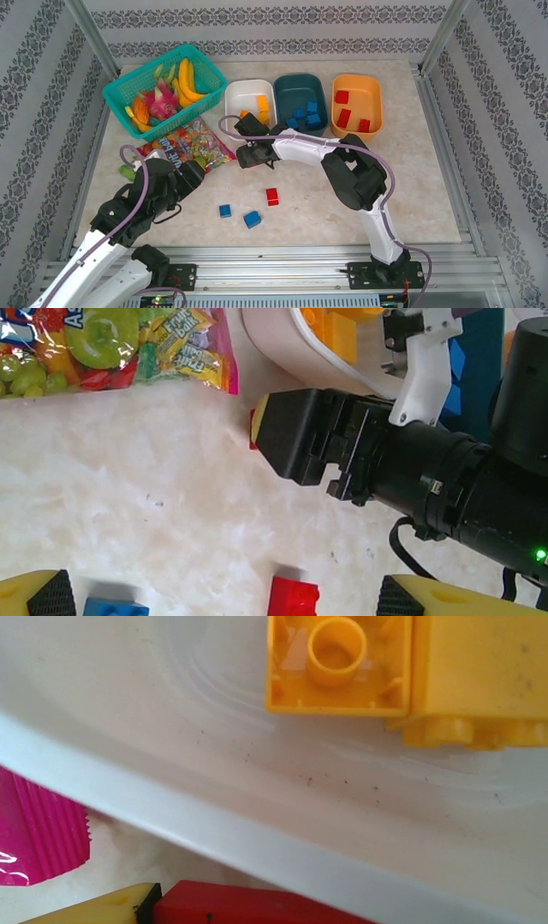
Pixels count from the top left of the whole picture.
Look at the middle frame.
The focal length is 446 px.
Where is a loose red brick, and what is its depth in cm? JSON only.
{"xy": [292, 608], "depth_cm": 32.5}
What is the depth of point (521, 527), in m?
0.203
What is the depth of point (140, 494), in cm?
28.1
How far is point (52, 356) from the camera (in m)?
0.220
